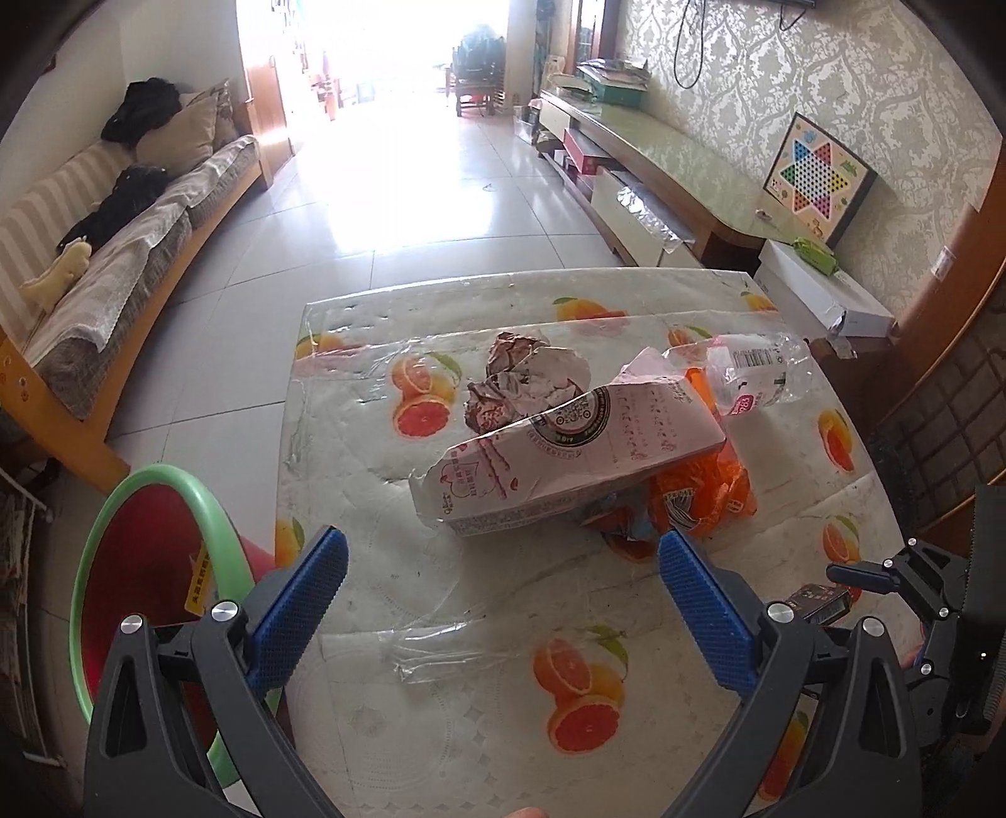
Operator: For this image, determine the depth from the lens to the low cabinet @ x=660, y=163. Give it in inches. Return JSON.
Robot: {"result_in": 30.4}
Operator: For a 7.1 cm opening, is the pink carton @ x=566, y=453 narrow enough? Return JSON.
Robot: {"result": true}
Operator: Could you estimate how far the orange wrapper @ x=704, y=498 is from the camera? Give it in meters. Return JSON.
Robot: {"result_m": 0.191}
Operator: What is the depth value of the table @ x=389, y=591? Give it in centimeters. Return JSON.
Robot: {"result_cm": 20.8}
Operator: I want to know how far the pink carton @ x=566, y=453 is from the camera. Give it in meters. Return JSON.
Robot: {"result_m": 0.180}
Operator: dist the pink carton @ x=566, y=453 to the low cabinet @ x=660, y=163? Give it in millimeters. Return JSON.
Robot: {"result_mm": 980}
